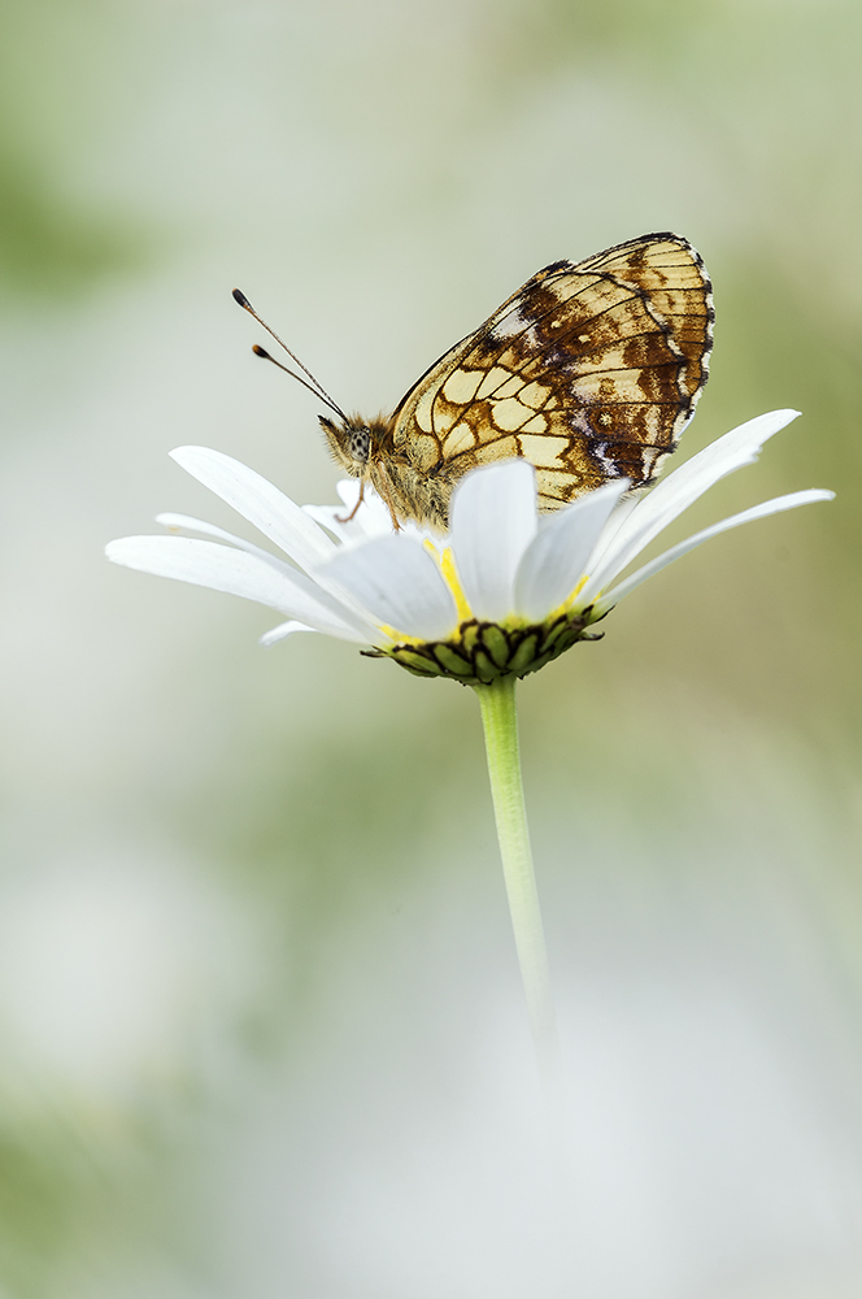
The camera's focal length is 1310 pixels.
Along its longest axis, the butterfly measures 2.4 cm.
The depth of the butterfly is 8.0 cm.
